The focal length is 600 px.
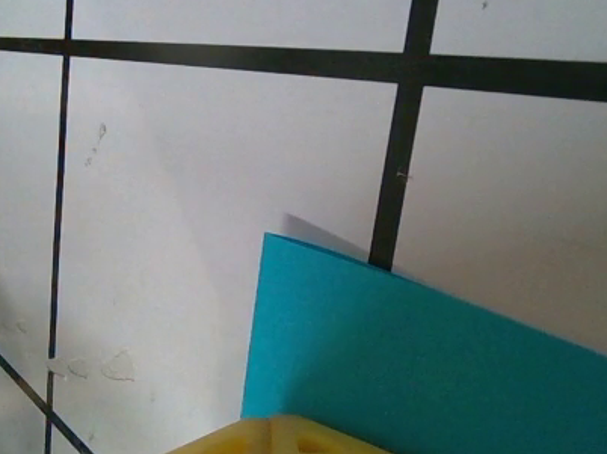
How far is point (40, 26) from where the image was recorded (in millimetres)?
153

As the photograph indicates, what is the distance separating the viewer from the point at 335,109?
3.44 inches

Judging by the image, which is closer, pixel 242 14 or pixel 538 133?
pixel 538 133

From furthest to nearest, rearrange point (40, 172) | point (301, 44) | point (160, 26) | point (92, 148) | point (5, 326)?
point (5, 326) > point (40, 172) > point (92, 148) > point (160, 26) > point (301, 44)

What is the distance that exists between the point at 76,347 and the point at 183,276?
0.175 ft

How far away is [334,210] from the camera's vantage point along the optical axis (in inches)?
3.49

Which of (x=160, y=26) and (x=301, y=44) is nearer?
(x=301, y=44)

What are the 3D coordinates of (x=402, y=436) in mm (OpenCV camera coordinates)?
(13, 28, 80)

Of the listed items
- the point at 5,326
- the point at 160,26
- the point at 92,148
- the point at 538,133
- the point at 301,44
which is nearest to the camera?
the point at 538,133

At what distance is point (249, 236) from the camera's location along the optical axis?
10.1cm

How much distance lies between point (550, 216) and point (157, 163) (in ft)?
0.254

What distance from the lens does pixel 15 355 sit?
0.586 ft

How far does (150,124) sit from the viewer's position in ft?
0.394

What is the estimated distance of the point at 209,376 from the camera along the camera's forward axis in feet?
0.366

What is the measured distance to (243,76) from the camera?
0.100 m

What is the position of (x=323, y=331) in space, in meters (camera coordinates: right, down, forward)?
(0.003, 0.015, 0.088)

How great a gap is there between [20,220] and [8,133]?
0.027 meters

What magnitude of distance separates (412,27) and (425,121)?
0.040 ft

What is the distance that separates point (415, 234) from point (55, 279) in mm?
112

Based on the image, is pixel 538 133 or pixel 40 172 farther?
pixel 40 172

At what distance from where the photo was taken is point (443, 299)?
0.076m

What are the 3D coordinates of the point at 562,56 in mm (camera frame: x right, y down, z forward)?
(28, -18, 66)
